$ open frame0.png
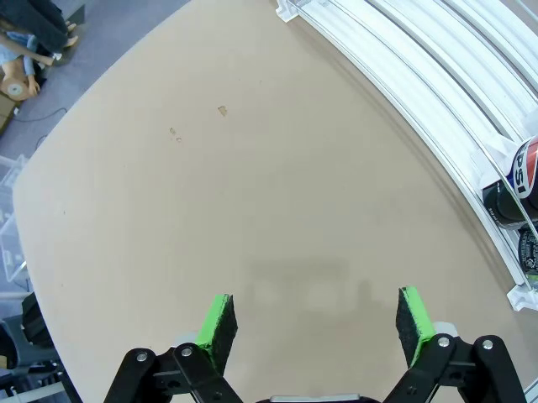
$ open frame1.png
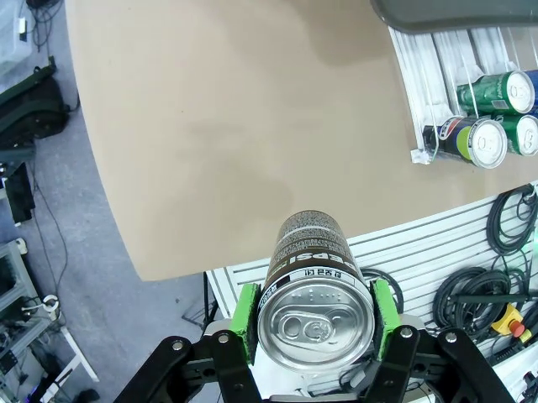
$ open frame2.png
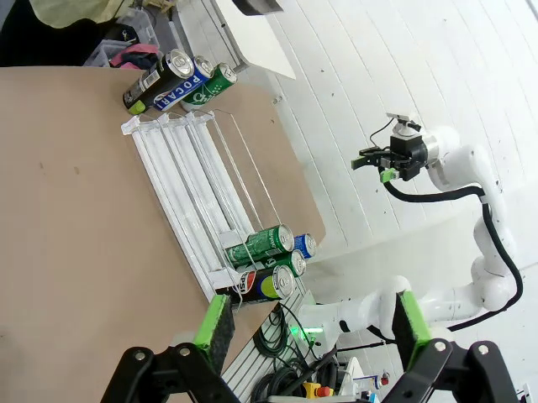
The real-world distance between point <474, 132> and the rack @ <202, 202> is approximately 173.3 centimeters.
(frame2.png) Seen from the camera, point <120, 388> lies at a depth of 7.6 centimeters.
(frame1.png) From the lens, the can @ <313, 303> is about 11.4 centimeters away.
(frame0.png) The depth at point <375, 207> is 23.9 centimeters.
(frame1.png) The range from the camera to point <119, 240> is 146.6 centimeters.
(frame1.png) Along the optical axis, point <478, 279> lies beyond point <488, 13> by 38.9 centimeters.
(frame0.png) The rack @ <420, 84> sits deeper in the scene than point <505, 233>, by 3.9 centimeters.
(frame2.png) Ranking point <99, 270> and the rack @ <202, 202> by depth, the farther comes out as the rack @ <202, 202>.
